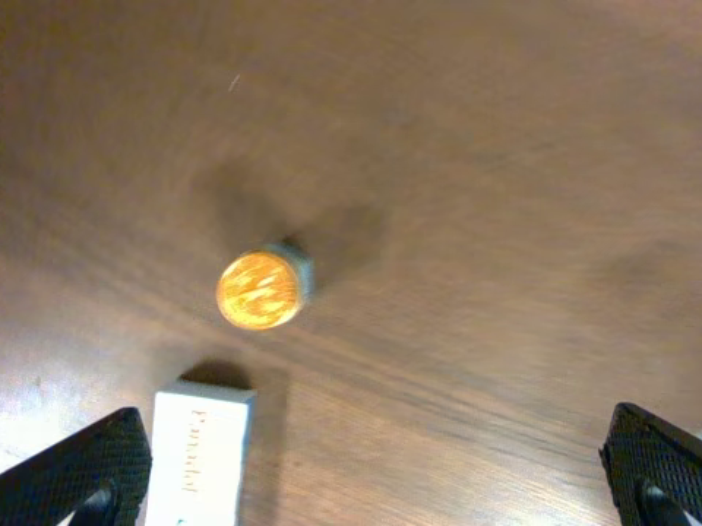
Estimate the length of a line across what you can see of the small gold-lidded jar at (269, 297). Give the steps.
True size ≈ 3.8 cm
Edge pixels: (254, 251), (278, 325)
Size in pixels = sqrt((278 - 254)^2 + (325 - 251)^2) = 78 px
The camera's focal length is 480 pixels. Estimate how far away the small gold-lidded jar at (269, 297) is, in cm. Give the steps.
Depth = focal length * true size / size in pixels = 480 * 3.8 / 78 = 23.4 cm
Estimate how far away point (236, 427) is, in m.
0.266
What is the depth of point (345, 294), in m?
0.288
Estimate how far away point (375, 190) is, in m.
0.285
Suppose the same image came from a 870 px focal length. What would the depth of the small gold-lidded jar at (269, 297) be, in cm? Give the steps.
Depth = focal length * true size / size in pixels = 870 * 3.8 / 78 = 42.4 cm
